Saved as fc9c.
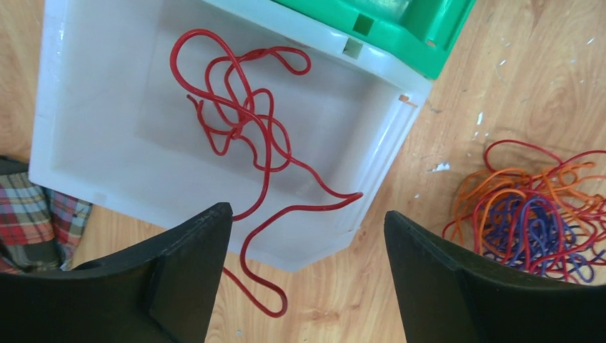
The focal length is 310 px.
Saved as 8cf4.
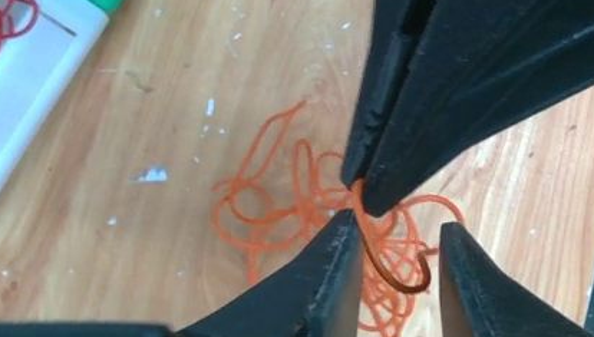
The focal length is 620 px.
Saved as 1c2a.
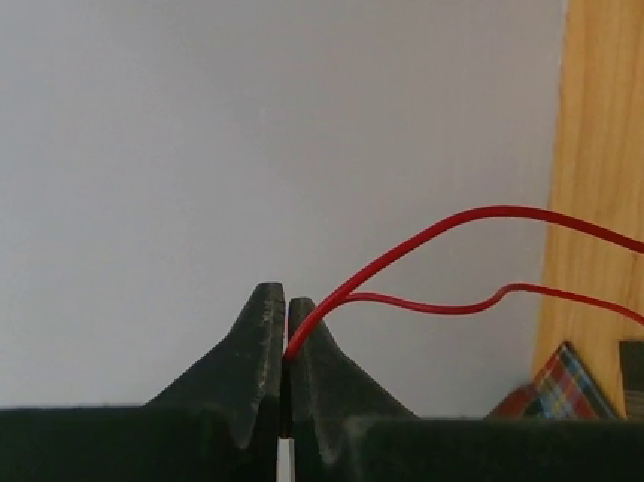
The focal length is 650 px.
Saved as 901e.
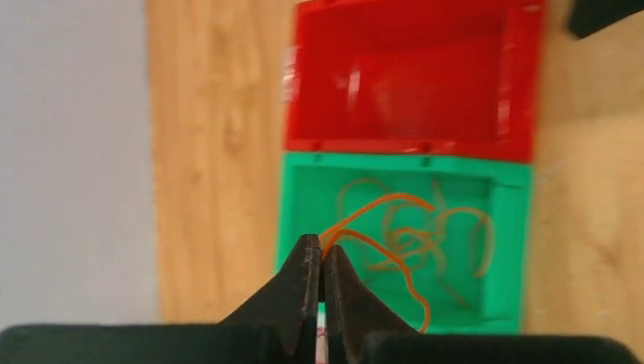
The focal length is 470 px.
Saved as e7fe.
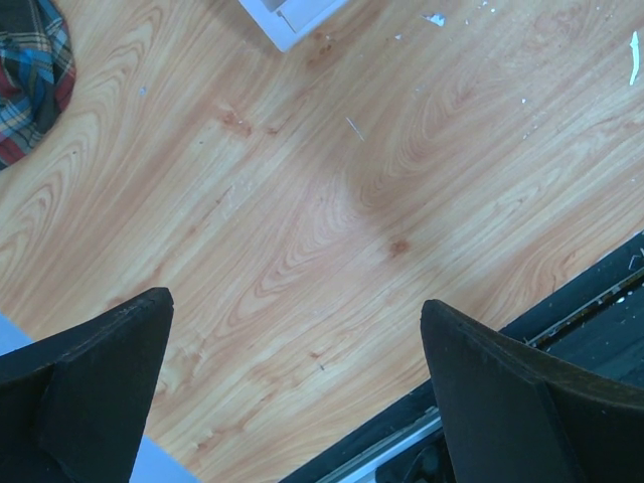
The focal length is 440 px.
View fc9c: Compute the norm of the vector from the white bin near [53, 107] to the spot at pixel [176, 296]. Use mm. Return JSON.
{"value_mm": 113}
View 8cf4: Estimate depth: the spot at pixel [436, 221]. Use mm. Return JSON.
{"value_mm": 306}
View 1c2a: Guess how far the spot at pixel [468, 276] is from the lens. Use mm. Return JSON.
{"value_mm": 521}
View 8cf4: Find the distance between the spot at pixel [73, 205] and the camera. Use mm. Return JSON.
{"value_mm": 311}
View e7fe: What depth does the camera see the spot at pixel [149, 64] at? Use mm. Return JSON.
{"value_mm": 340}
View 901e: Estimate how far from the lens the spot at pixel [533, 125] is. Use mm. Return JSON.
{"value_mm": 316}
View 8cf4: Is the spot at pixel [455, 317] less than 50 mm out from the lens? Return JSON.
{"value": false}
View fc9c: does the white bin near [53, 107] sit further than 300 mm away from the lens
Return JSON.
{"value": false}
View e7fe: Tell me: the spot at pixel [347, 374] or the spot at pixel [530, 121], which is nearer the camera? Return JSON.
{"value": "spot at pixel [530, 121]"}
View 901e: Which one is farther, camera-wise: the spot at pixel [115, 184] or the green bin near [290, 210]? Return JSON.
{"value": "spot at pixel [115, 184]"}
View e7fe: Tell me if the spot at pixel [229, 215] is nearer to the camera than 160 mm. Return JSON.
{"value": false}
